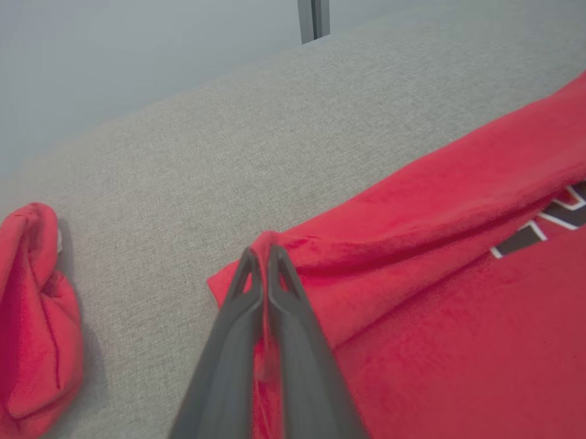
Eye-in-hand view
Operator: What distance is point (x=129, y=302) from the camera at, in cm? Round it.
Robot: Looks like 16 centimeters.
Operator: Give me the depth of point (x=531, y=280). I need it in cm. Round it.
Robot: Depth: 14 centimeters.
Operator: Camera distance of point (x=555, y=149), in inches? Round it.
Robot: Somewhere near 7 inches.
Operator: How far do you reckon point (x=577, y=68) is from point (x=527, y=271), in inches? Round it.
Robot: Around 8 inches, point to point.
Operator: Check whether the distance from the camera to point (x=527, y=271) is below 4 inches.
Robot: Nope
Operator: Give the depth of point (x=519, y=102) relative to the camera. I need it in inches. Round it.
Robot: 9 inches from the camera.
